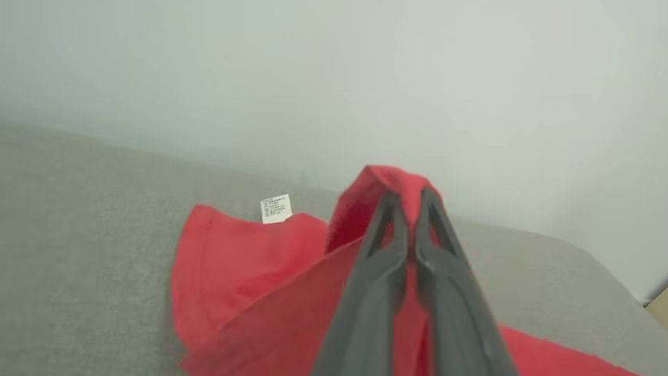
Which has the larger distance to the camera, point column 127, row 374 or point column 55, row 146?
That's point column 55, row 146.
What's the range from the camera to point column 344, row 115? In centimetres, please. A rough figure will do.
Close to 57 cm.
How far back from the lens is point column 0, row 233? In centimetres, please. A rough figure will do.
Close to 25 cm.
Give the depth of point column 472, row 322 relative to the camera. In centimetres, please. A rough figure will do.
About 6 cm from the camera.
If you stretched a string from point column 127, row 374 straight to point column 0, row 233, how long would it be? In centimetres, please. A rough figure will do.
13 cm
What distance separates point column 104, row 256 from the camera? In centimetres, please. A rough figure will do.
Approximately 26 cm.
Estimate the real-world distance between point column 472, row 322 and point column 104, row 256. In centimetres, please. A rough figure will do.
About 26 cm apart.
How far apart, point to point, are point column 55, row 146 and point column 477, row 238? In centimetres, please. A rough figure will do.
roughly 46 cm
